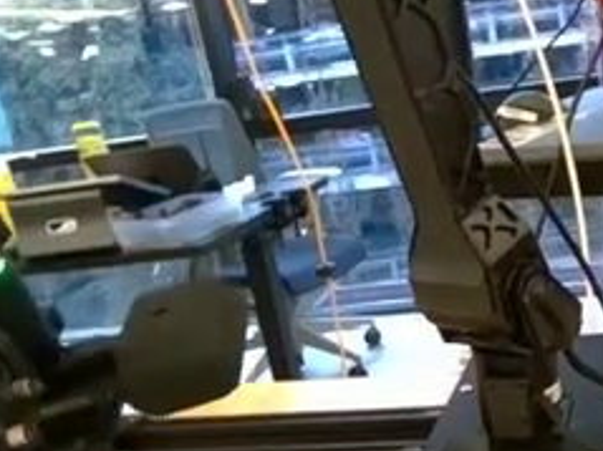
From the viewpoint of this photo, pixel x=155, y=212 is 2.1 m away.
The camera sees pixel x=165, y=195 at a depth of 2.2 m.
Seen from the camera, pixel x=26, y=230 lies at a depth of 2.1 m.
